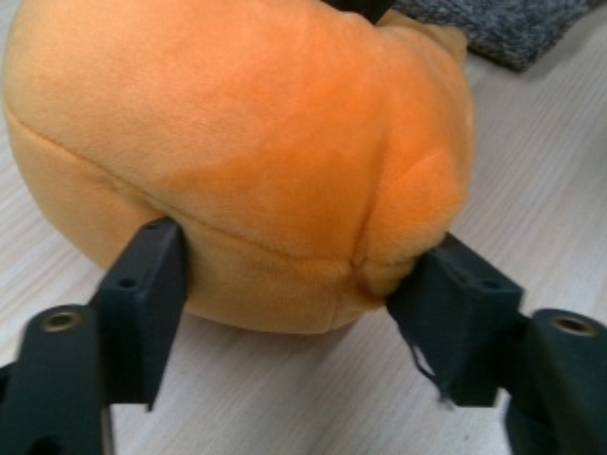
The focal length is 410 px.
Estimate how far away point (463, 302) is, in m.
0.07
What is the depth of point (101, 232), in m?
0.10
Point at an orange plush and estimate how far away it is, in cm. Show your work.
Location: (258, 118)
Opposite edges: (19, 166), (469, 166)
Apparent size = 469 - 19 = 450 px
Real size ~ 10.2 cm
Distance = focal length * real size / apparent size = 410 * 10.2 / 450 = 9.3 cm
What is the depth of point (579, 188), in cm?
16.5
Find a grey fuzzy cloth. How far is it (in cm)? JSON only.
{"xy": [513, 29], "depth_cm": 21.6}
